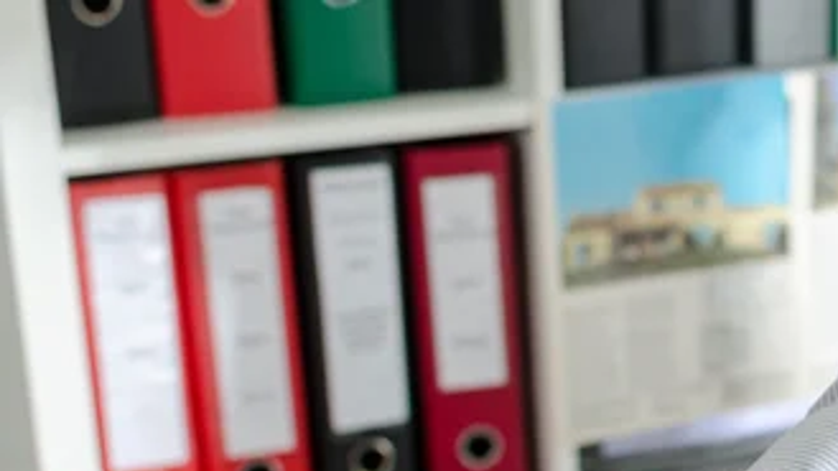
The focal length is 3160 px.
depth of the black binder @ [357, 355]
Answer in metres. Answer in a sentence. The z-distance from the camera to the black binder @ [357, 355] is 2.352 m.
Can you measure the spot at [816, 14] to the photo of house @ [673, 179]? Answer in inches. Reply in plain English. Straight-line distance, the spot at [816, 14] to the photo of house @ [673, 179]: 7.0 in.
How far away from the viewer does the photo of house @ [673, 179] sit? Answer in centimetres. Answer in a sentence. The photo of house @ [673, 179] has a depth from the camera of 239.6 cm.
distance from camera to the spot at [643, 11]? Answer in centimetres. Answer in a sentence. The estimated depth of the spot at [643, 11] from the camera is 237.5 cm.
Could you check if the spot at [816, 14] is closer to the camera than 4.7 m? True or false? true
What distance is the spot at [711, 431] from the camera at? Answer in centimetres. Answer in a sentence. The distance between the lens and the spot at [711, 431] is 253.3 cm.
